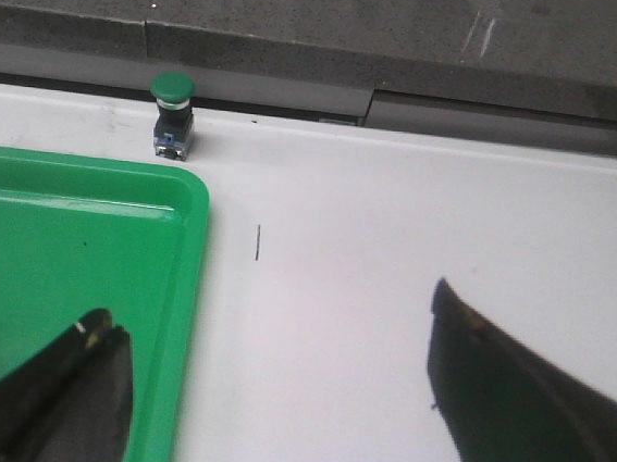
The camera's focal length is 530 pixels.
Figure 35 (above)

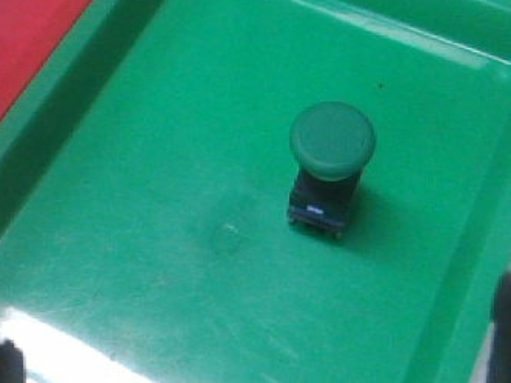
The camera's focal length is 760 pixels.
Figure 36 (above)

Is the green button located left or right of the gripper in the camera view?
Right
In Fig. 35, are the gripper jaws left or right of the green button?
Right
